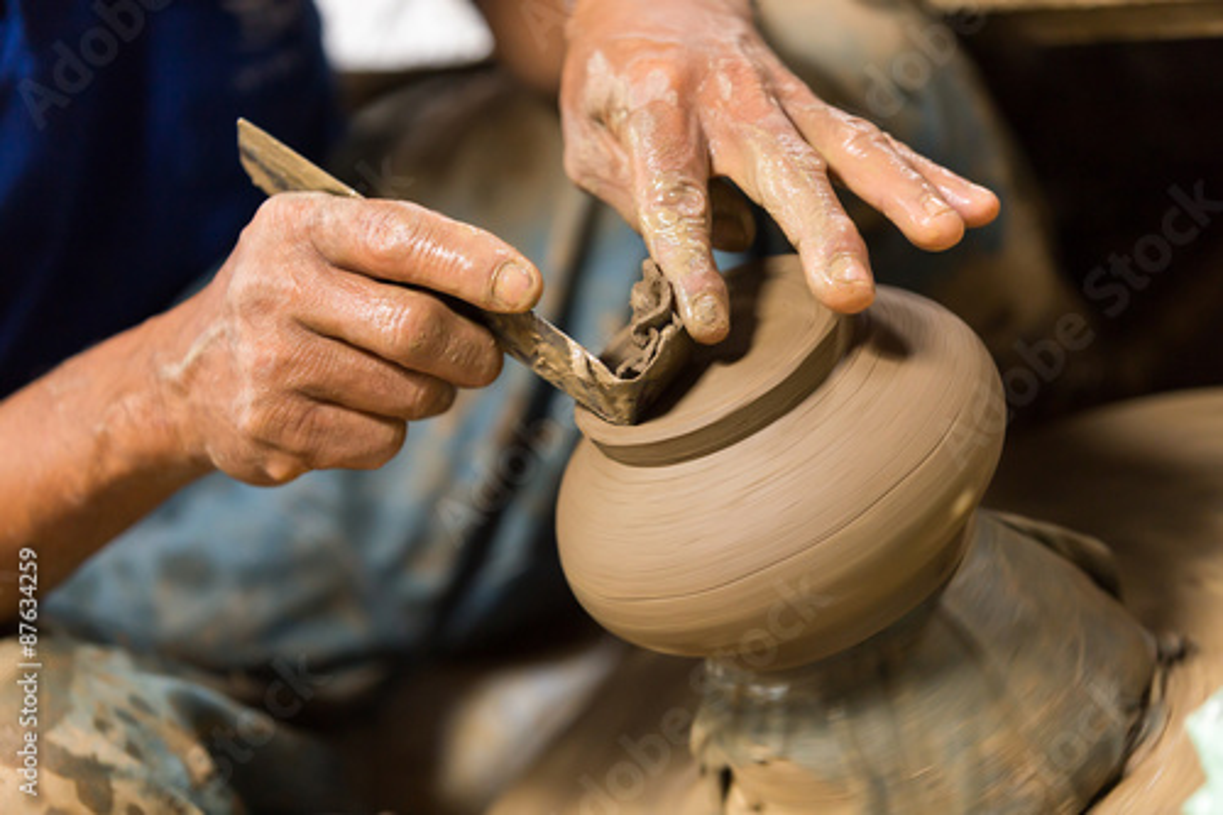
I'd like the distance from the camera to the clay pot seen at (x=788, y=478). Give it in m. 0.658
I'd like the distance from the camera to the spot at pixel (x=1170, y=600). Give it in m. 0.789
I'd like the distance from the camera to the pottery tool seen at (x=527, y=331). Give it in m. 0.678
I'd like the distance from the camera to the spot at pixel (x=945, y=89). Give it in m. 1.001
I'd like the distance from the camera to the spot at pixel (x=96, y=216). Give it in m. 0.958
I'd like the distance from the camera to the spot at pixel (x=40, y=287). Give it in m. 0.932
